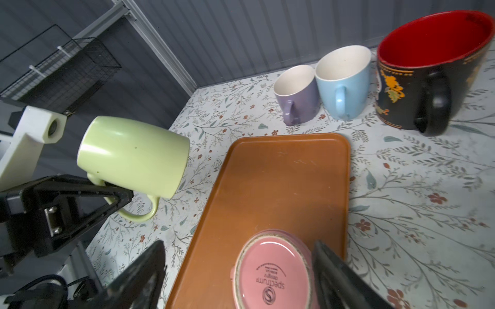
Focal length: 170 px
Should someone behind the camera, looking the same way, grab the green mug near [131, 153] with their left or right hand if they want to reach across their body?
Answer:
Right
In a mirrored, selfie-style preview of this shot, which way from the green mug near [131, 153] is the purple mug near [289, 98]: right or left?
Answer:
Left
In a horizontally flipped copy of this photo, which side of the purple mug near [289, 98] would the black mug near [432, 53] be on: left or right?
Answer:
Left
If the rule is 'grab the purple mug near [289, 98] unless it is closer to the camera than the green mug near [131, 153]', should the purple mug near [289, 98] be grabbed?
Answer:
Yes
